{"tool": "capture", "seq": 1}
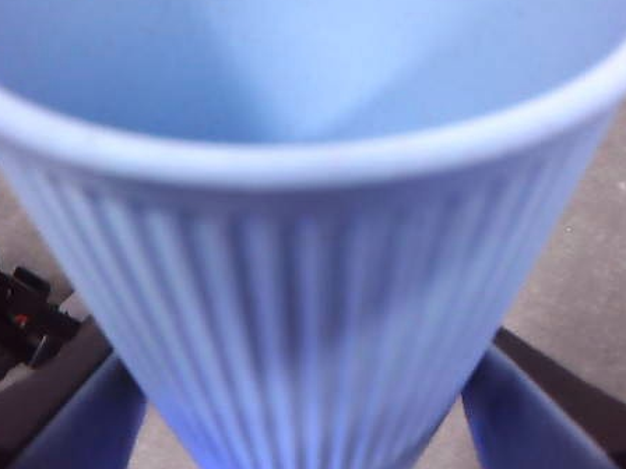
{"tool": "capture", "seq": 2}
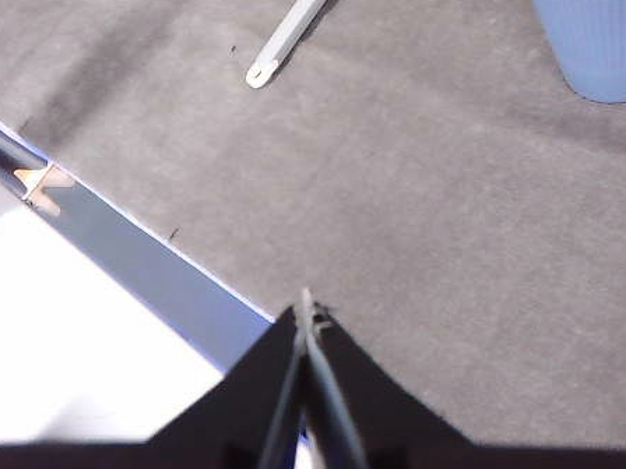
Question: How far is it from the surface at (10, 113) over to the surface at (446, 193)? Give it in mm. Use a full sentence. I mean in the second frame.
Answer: Measured point to point, the surface at (10, 113) and the surface at (446, 193) are 420 millimetres apart.

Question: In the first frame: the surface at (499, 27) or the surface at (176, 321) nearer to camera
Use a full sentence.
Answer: Between the surface at (499, 27) and the surface at (176, 321), the one closer to the camera is the surface at (176, 321).

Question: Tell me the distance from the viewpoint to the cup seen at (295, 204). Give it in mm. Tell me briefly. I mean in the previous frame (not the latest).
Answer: The cup seen at (295, 204) sits 48 millimetres from the camera.

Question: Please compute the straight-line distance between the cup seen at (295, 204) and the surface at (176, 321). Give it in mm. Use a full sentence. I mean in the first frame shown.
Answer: As the crow flies, the cup seen at (295, 204) to the surface at (176, 321) is 24 millimetres.

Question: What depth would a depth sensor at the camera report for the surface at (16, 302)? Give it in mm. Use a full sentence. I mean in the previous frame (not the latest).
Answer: Judging by eye, the surface at (16, 302) is 405 millimetres from the camera.

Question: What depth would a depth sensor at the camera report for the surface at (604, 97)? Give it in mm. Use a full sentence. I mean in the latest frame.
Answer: From where the picture was taken, the surface at (604, 97) is about 337 millimetres away.

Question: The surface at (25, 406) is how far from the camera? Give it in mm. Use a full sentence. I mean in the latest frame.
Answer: The range from the camera to the surface at (25, 406) is 426 millimetres.

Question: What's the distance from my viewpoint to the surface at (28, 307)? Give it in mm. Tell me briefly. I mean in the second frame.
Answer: The depth of the surface at (28, 307) is 462 millimetres.

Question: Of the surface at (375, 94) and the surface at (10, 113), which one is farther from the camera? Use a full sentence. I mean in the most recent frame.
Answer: In terms of distance to the camera, between the surface at (10, 113) and the surface at (375, 94) the larger belongs to the surface at (10, 113).

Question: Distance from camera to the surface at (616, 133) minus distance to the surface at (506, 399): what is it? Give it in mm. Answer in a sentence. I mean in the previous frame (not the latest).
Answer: The distance from the camera to the surface at (616, 133) minus the distance to the surface at (506, 399) comes out to 472 millimetres.

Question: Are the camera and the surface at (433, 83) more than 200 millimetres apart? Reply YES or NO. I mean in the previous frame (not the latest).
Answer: NO

